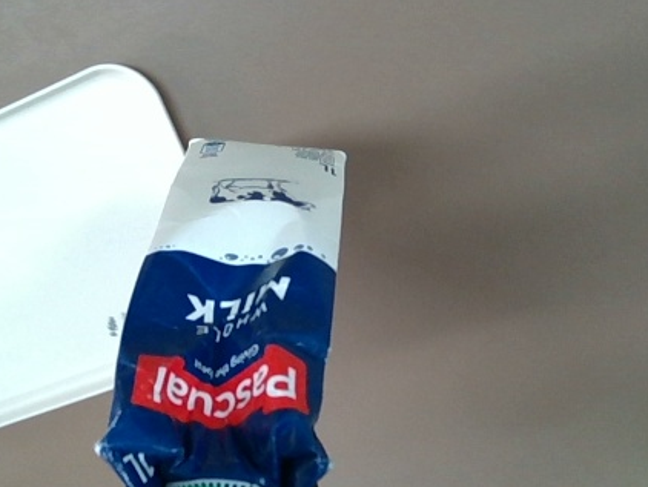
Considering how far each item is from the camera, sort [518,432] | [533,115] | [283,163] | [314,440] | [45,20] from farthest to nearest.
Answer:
[518,432] → [533,115] → [45,20] → [283,163] → [314,440]

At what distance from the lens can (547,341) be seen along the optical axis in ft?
1.555

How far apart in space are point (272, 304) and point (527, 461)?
0.428 m

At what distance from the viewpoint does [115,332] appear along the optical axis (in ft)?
1.485

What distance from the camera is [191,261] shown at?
0.183m

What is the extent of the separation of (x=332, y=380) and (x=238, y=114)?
8.62 inches

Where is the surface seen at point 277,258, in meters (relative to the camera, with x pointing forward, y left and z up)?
(0.184, 0.015, -0.005)

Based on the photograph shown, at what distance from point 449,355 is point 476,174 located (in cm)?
14.3

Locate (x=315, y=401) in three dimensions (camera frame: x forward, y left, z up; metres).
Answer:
(0.142, 0.002, -0.038)

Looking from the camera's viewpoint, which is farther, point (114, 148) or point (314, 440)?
point (114, 148)

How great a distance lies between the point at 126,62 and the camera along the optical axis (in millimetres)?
394

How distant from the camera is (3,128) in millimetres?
401

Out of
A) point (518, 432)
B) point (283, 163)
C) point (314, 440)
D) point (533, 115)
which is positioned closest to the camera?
point (314, 440)

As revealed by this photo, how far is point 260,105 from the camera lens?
1.336 ft

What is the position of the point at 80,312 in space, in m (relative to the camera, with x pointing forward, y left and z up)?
(0.447, 0.190, -0.054)

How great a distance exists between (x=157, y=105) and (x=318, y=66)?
0.362ft

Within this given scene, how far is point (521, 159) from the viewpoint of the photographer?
16.86 inches

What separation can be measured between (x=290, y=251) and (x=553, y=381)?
1.216 ft

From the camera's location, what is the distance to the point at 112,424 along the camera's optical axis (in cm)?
13.1

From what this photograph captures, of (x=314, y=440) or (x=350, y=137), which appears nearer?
(x=314, y=440)

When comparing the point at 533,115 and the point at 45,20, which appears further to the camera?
the point at 533,115

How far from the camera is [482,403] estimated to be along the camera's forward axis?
19.27 inches

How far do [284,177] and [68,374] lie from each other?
12.76 inches
